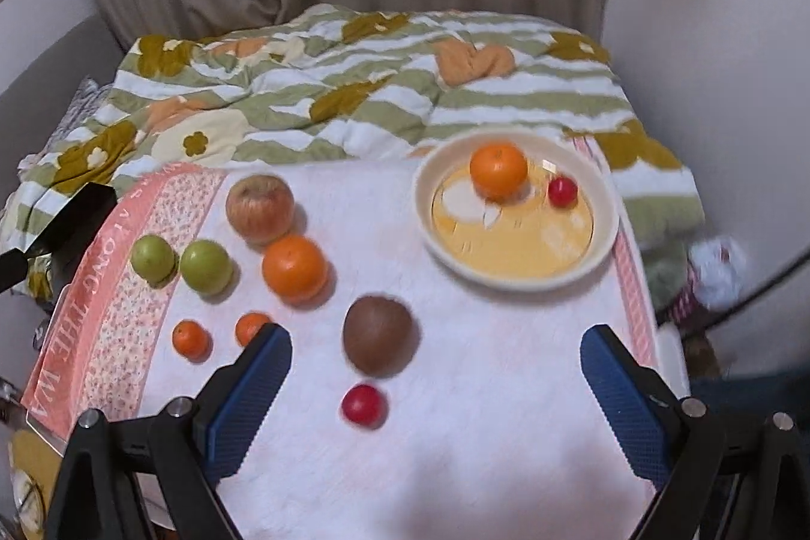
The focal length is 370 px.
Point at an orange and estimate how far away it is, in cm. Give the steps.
Position in the image: (499, 167)
Endpoints: (471, 180), (527, 161)
Apparent size = sqrt((527 - 471)**2 + (180 - 161)**2) = 59 px
Real size ~ 5.7 cm
Distance = focal length * real size / apparent size = 370 * 5.7 / 59 = 35.7 cm
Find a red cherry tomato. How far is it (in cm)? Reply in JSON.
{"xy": [363, 405], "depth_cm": 23.9}
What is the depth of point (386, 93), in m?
0.754
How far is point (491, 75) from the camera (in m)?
0.877
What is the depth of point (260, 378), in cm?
8.5
